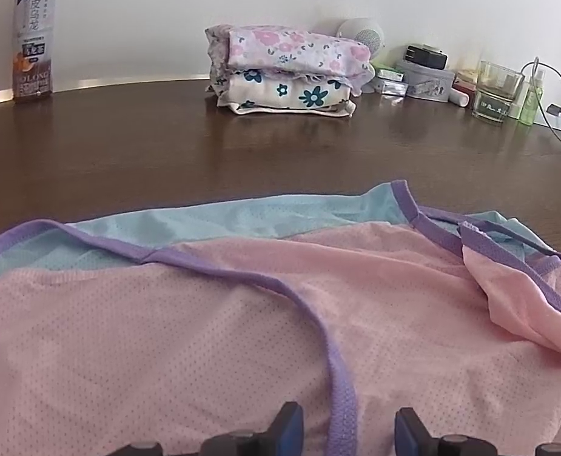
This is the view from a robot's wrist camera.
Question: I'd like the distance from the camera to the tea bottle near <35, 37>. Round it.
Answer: It's roughly 21 inches from the lens.

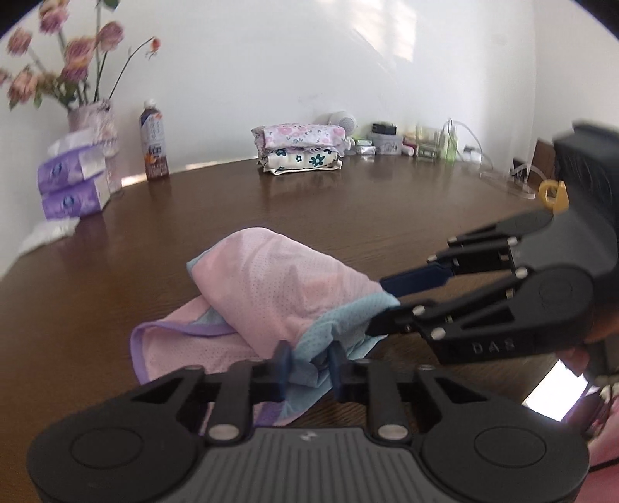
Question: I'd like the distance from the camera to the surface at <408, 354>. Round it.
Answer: It's roughly 8 inches from the lens.

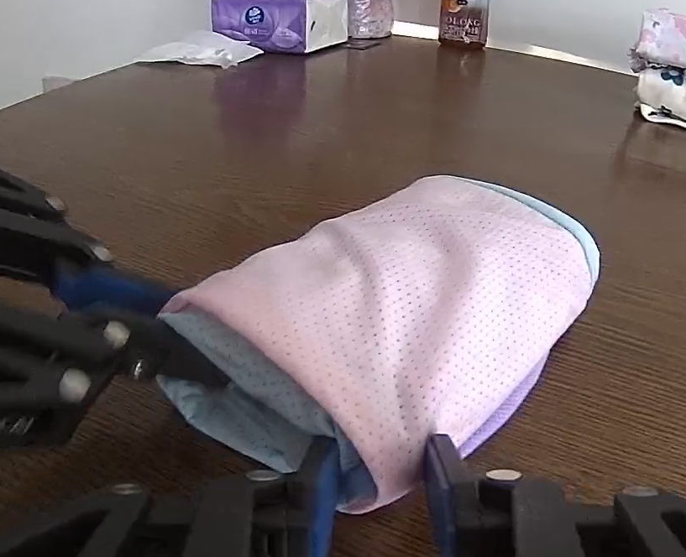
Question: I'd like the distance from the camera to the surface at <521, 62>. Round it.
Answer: It's roughly 27 inches from the lens.

